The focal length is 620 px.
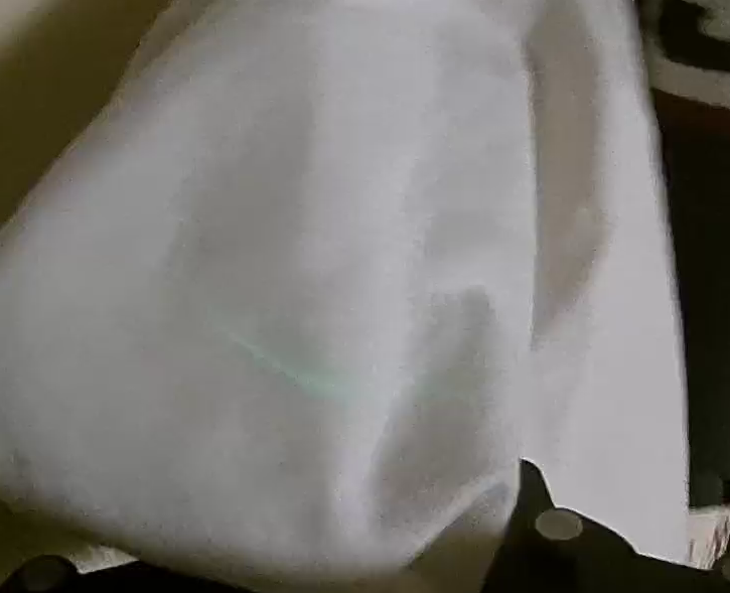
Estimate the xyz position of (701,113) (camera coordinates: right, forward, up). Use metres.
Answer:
(0.148, 0.234, 0.078)

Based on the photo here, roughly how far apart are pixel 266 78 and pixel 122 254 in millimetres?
31

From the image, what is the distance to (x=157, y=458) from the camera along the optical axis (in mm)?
71

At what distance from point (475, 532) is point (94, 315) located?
0.192 ft

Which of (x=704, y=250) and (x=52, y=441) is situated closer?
(x=52, y=441)

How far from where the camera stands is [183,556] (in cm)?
7.1

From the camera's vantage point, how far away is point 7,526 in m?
0.083

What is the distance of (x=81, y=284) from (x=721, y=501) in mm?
406

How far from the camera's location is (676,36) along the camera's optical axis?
0.736ft

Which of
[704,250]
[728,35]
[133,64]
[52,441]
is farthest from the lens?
[704,250]

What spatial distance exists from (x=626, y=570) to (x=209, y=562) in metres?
0.055

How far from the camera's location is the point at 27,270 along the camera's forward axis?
0.222ft

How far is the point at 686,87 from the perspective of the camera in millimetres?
232

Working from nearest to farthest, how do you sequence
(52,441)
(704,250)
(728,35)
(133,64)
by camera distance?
(52,441) → (133,64) → (728,35) → (704,250)

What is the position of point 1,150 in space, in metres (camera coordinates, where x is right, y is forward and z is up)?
(-0.054, 0.078, 0.020)

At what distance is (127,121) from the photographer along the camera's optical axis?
73mm

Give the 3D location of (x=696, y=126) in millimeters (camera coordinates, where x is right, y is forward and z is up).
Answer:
(147, 238, 73)

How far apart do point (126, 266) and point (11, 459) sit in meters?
0.030

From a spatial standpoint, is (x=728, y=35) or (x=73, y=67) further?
(x=728, y=35)

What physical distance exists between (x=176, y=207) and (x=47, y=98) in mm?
31

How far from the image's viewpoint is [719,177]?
24.1 centimetres

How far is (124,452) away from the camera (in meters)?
0.070

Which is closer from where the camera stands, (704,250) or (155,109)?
(155,109)
